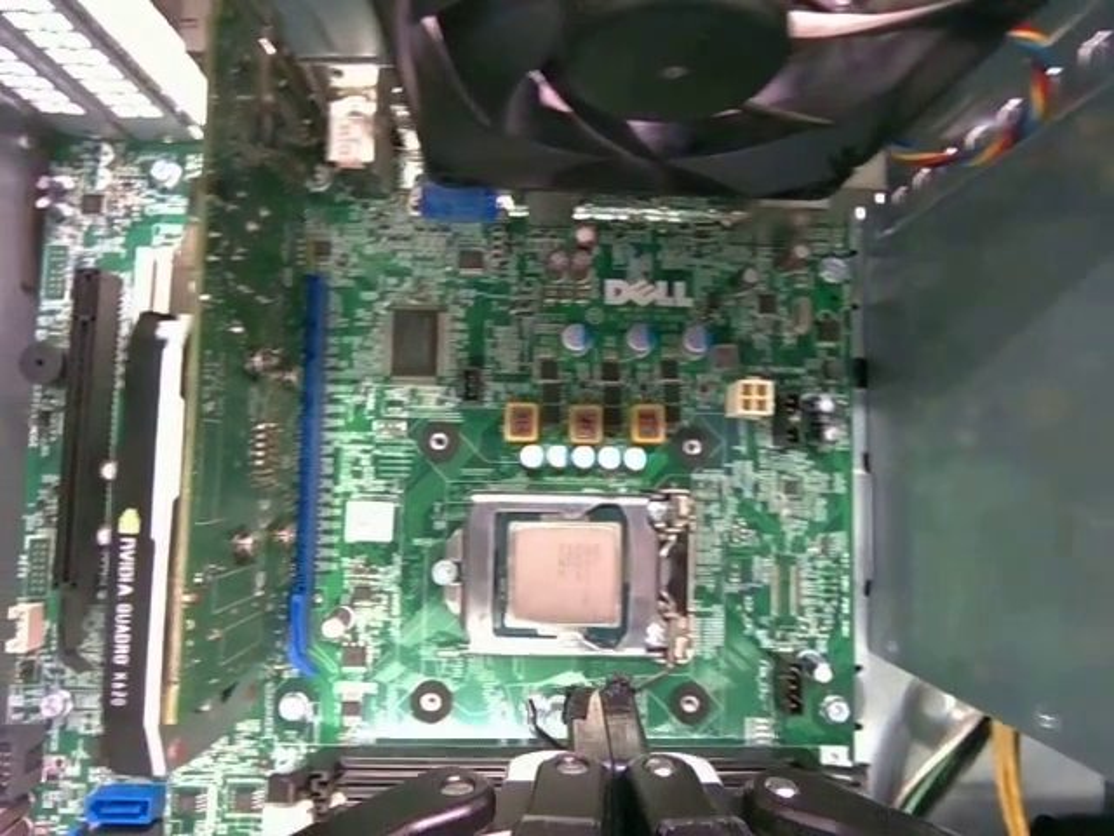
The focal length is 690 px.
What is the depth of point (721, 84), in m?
0.116
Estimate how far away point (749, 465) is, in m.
0.208
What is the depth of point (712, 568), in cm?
20.5
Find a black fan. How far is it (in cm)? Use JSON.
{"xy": [644, 96], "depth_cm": 12.1}
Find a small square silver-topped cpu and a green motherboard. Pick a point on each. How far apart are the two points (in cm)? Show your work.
Small square silver-topped cpu: at (563, 561), depth ≈ 19.7 cm
Green motherboard: at (550, 462), depth ≈ 19.7 cm
Difference in the image plane ≈ 2.9 cm
Depth difference = 19.7 - 19.7 = 0.0 cm
Distance = √(difference in the image plane² + depth difference²) = √(2.9² + 0.0²) = 2.9 cm
